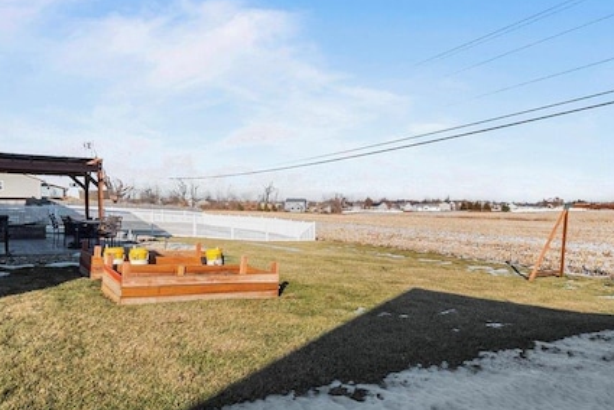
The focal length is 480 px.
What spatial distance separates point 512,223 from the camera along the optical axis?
53.3 meters

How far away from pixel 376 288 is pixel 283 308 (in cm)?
297

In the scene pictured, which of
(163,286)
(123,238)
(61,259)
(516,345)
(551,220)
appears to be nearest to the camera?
(516,345)

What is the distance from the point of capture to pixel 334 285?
1016 cm

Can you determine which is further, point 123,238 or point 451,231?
point 451,231

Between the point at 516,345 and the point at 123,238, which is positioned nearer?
the point at 516,345

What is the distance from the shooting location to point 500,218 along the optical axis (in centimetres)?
6592

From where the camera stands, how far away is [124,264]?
7356 mm

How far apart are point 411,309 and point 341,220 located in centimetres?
5080

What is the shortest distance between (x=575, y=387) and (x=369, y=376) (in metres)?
2.10

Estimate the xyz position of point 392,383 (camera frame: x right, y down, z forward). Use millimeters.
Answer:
(857, 1790, 4804)

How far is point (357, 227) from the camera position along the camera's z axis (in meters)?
41.3

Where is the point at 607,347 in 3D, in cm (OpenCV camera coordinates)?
(398, 189, 625)

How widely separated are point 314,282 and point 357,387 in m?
5.77

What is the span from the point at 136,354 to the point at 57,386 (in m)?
1.00

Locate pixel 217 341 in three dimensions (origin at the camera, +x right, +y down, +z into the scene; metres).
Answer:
(-1.07, 1.64, 5.83)

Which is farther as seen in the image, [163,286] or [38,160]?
[38,160]

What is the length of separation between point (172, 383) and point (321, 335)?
229 cm

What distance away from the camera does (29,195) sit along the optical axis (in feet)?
146

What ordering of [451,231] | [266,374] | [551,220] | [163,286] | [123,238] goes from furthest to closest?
1. [551,220]
2. [451,231]
3. [123,238]
4. [163,286]
5. [266,374]

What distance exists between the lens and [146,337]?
19.4 feet

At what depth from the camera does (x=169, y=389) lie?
14.4 ft
